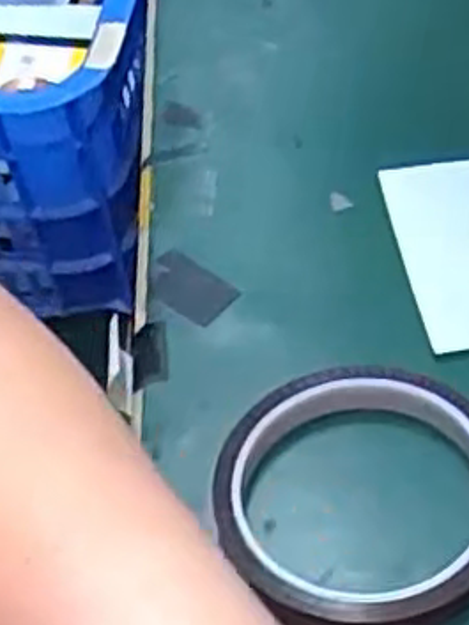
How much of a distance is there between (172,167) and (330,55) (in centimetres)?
9.9

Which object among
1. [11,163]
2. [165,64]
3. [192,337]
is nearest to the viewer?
[192,337]

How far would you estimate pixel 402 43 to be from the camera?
494mm

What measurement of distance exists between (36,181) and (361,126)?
0.221 m

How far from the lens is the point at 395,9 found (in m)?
0.514

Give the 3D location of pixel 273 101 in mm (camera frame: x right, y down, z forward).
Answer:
(17, -92, 471)

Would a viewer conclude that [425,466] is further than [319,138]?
No

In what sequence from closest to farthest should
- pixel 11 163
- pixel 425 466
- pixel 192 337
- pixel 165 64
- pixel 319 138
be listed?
1. pixel 425 466
2. pixel 192 337
3. pixel 319 138
4. pixel 165 64
5. pixel 11 163

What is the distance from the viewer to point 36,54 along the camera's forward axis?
2.266 feet

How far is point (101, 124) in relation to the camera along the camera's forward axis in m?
0.595

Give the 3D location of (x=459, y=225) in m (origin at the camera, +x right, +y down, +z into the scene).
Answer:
(0.087, -0.034, 0.408)

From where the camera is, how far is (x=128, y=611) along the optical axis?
224 mm

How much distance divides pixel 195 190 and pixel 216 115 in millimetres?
48

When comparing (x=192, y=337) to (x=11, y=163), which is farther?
(x=11, y=163)

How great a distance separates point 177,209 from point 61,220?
0.204 meters

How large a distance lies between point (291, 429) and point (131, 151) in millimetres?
327

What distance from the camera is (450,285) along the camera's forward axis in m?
0.396

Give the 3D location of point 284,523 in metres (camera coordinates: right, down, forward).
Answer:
(0.016, 0.067, 0.337)

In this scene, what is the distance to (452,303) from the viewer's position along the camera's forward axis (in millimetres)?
390

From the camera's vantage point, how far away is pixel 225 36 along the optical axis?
51.7 cm

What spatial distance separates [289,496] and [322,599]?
0.149 ft

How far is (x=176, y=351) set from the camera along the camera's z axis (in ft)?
1.276

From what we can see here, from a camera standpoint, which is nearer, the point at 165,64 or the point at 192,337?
the point at 192,337
